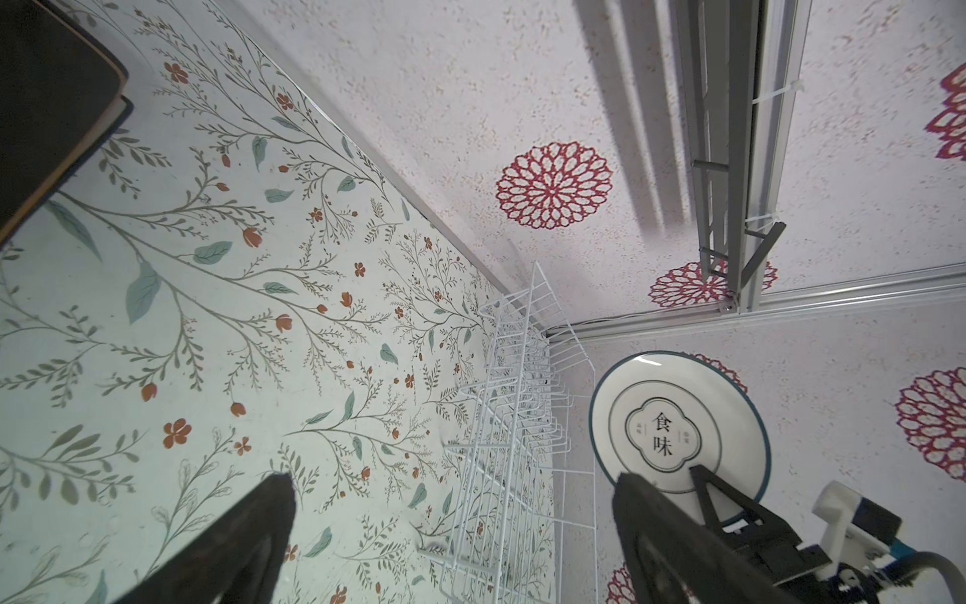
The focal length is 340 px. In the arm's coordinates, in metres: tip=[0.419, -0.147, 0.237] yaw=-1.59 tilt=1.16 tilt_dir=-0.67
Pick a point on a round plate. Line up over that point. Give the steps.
Round plate: pixel (675, 418)
Going straight down, the gripper lands at: (158, 462)
Offset right in the picture ≈ 0.425 m
Offset up in the picture ≈ 0.030 m
Picture right, in the arm's axes = (cos(yaw), sin(yaw)) = (cos(-1.59), sin(-1.59)) = (-0.019, -1.000)
Picture up, in the arm's axes = (-sin(yaw), cos(yaw)) = (1.000, -0.019)
Move = offset right * picture right + offset up * picture up = 0.425 * (-0.019, -1.000) + 0.030 * (1.000, -0.019) = (0.022, -0.426) m
Goal = tip + move = (0.419, -0.147) + (0.022, -0.426) = (0.441, -0.573) m
Length of the move = sqrt(0.022^2 + (-0.426)^2) = 0.427 m
Lined up before moving (within 0.02 m)? 0.427 >= 0.02, so no
